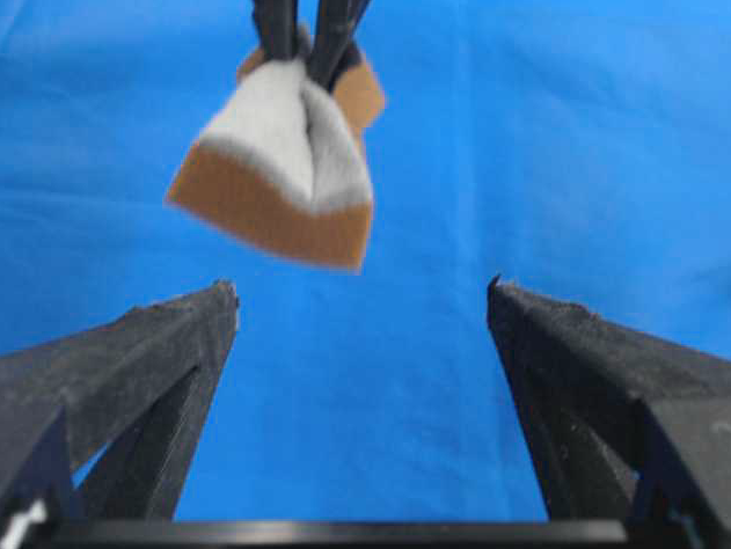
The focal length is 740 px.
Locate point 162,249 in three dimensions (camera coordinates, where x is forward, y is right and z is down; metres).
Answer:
(0.367, -0.101, -0.012)

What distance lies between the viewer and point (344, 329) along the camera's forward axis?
35.5cm

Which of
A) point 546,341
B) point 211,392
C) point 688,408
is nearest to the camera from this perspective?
point 688,408

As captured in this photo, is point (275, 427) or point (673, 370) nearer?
point (673, 370)

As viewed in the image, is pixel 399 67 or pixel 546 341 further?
pixel 399 67

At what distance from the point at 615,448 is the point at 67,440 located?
0.234 feet

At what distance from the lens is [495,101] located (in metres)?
0.435

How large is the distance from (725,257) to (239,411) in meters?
0.267

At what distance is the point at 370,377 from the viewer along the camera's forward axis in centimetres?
34.5

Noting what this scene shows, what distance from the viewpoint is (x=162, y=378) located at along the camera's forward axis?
12.1 cm

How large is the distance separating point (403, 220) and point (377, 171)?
0.110 ft

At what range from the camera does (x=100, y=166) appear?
0.387m

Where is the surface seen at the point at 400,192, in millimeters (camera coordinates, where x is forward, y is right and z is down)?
(396, 19, -44)

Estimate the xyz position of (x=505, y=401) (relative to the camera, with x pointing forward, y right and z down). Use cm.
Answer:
(34.4, 6.5, 5.9)

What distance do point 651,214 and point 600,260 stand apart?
46 mm

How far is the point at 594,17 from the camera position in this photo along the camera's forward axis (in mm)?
481

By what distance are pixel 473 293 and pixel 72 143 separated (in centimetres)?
22.6

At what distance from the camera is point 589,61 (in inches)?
18.10

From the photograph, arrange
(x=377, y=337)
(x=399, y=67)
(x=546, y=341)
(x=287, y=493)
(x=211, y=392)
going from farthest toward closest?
(x=399, y=67)
(x=377, y=337)
(x=287, y=493)
(x=211, y=392)
(x=546, y=341)

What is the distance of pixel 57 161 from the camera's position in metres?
0.385

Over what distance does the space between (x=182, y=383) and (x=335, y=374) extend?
206 millimetres

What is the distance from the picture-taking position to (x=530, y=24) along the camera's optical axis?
1.546ft
